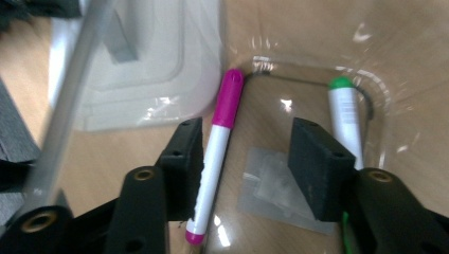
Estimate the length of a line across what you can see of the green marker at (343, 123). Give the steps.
Real span ≈ 1.9 cm
Opposite edges: (332, 125), (359, 122)
Span in the image = √((359 − 332)² + (125 − 122)²) = 27 px
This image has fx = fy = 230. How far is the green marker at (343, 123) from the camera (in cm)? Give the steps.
Depth = focal length × real span / span in the image = 230 × 1.9 / 27 = 16.2 cm
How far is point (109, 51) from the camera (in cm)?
20.2
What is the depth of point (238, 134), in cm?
18.7
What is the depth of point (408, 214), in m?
0.055
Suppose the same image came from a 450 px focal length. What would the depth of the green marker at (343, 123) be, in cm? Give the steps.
Depth = focal length × real span / span in the image = 450 × 1.9 / 27 = 31.7 cm
